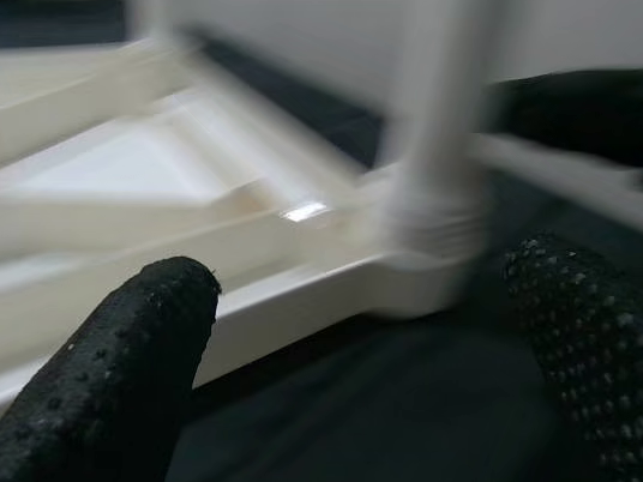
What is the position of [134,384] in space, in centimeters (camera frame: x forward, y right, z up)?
(6.6, -2.5, -1.9)

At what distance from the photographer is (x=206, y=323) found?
95mm

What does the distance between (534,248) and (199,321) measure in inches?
2.54

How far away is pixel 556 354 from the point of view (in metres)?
0.08

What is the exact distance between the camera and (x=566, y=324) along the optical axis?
80 millimetres

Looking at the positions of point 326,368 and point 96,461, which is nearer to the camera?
point 96,461

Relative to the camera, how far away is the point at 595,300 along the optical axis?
0.246 ft

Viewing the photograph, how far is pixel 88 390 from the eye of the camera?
6.0cm

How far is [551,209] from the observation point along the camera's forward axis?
0.43 m

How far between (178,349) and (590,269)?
0.07m

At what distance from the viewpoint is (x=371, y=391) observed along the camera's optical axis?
24.9 centimetres

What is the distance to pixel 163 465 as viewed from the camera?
0.242 feet

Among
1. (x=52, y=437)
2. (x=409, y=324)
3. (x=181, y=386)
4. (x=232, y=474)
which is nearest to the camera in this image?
(x=52, y=437)

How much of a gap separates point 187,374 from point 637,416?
6.7cm

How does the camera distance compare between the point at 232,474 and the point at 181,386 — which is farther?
the point at 232,474

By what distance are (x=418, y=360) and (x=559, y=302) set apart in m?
0.19

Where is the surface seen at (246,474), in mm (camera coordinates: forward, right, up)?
(211, -32, -99)

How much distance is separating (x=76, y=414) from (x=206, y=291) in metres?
0.04

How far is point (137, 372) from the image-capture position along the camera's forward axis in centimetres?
6.6

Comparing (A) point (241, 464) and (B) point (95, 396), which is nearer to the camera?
(B) point (95, 396)

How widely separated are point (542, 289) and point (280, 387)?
181 mm

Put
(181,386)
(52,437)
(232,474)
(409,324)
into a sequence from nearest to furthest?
(52,437) < (181,386) < (232,474) < (409,324)

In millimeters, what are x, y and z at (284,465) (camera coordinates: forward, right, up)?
(215, -16, -98)
